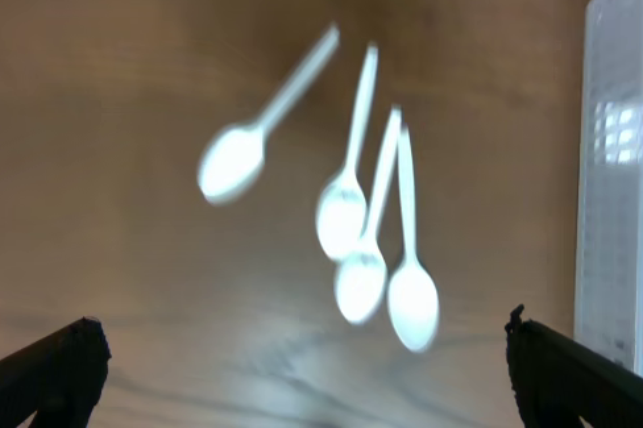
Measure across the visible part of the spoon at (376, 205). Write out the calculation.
Actual span ≈ 17.4 cm
Opposite edges: (351, 322), (398, 108)
Span in pixels = √((398 - 351)² + (322 - 108)²) = 219 px
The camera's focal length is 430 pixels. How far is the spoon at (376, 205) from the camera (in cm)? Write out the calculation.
Depth = focal length × actual span / span in pixels = 430 × 17.4 / 219 = 34.2 cm
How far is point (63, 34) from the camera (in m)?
0.361
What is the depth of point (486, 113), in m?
0.341
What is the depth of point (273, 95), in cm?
34.9
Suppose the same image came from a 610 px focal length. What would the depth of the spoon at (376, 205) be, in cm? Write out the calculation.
Depth = focal length × actual span / span in pixels = 610 × 17.4 / 219 = 48.5 cm
